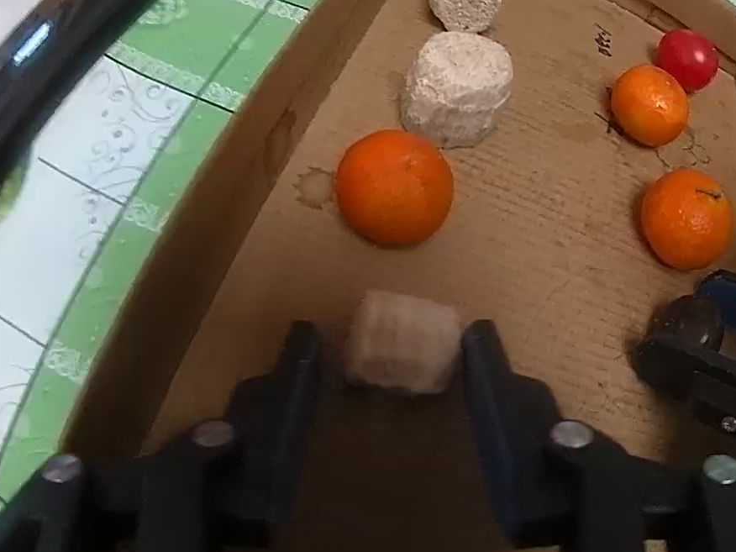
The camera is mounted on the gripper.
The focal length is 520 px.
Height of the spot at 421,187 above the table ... 1.0 inches.
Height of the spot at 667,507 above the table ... 2.7 inches.
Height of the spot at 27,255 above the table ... 0.0 inches.
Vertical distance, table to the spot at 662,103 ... 1.1 inches.
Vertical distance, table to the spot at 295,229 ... 0.0 inches.
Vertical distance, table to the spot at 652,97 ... 1.1 inches.
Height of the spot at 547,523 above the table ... 2.5 inches.
